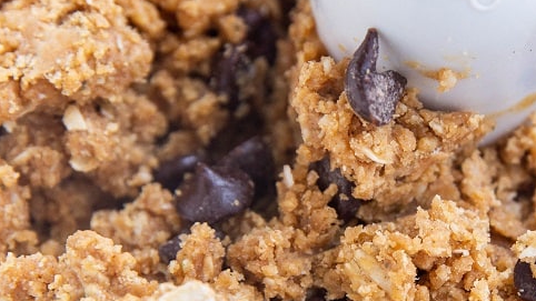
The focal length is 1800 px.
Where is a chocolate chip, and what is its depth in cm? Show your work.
Location: (373, 83)
Opposite edges: (366, 32), (380, 124)
Apparent size = √((380 - 366)² + (124 - 32)²) = 93 px
Physical size ≈ 1.1 cm
Distance = focal length × physical size / apparent size = 1800 × 1.1 / 93 = 21.3 cm
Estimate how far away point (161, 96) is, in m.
0.235
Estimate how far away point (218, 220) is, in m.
0.225
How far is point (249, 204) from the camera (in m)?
0.228
